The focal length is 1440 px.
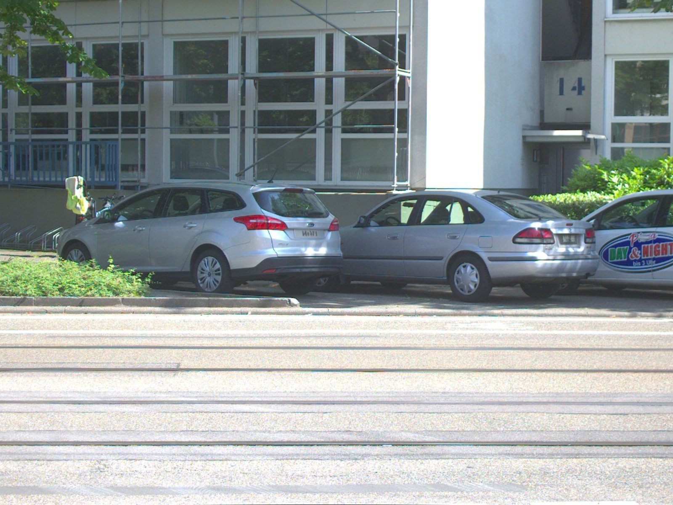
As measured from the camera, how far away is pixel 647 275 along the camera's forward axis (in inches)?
750

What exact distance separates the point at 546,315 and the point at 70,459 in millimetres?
9638

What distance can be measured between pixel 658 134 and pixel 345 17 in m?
11.1

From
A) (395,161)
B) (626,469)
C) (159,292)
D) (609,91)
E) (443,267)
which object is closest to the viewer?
(626,469)

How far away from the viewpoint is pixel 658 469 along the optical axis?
7.80 metres

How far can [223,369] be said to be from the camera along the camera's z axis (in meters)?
11.4

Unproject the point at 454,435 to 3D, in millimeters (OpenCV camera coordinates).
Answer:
(708, 1089, 8650)

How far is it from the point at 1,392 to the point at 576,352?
528cm

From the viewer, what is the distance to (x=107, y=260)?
63.9 ft

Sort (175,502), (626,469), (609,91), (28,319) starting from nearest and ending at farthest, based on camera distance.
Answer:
(175,502) < (626,469) < (28,319) < (609,91)

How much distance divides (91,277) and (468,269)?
187 inches

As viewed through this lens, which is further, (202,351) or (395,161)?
(395,161)

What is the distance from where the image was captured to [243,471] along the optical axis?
7707mm

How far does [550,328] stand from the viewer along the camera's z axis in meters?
15.1

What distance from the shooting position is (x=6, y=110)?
2997 cm

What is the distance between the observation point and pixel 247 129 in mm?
27813

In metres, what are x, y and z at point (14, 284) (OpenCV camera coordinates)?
(-3.79, 0.37, 16.92)

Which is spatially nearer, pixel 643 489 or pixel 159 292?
pixel 643 489

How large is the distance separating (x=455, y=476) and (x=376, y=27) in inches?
777

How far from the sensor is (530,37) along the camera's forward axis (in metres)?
31.5

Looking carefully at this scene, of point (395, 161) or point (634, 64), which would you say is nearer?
point (395, 161)

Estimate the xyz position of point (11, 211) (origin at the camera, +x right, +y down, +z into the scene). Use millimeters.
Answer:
(-6323, -787, 27941)

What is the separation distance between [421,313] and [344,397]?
682cm
